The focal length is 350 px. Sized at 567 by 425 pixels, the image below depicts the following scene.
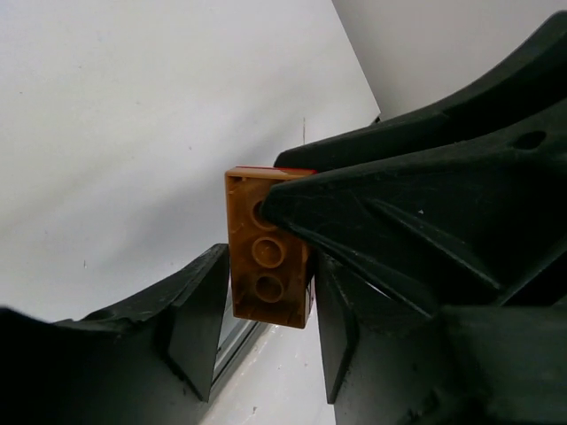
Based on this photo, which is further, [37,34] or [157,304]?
[37,34]

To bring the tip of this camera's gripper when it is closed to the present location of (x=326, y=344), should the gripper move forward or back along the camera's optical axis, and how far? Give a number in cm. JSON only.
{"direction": "back", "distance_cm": 3.8}

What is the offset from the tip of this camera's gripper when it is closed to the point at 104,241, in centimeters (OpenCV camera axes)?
(-14.0, 0.4, 13.3)

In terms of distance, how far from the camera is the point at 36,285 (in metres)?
0.246

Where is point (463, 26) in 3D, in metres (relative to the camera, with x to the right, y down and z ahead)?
(0.282, -0.297, 0.539)

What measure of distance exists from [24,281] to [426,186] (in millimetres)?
269

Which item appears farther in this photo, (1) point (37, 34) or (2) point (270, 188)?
(1) point (37, 34)

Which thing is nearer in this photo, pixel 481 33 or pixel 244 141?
pixel 244 141

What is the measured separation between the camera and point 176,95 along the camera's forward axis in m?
0.347

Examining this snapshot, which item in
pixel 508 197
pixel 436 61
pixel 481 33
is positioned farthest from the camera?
pixel 436 61

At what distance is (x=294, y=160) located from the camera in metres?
0.136

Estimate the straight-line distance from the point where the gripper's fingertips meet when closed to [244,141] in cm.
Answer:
27.6

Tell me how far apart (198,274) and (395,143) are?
0.264 feet

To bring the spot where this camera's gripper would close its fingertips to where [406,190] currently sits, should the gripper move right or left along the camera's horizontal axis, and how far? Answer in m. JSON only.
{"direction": "right", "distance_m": 0.044}

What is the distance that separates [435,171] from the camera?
0.103 metres

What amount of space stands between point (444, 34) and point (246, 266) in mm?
592

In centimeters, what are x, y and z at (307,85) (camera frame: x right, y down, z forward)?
(3.5, -18.8, 49.9)

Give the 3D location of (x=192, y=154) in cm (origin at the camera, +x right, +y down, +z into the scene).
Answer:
(-9.2, -6.2, 35.1)

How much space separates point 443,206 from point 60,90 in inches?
11.69

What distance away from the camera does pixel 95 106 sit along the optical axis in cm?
29.0

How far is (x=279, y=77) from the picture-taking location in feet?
1.508

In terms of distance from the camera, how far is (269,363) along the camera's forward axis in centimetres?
37.8

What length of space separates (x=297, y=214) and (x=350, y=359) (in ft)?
0.185

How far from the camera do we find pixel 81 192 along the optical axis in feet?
0.901

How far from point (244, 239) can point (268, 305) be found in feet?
0.100

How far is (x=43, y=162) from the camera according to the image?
0.848ft

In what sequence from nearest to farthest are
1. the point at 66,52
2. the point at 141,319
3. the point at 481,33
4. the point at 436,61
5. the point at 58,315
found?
the point at 141,319, the point at 58,315, the point at 66,52, the point at 481,33, the point at 436,61
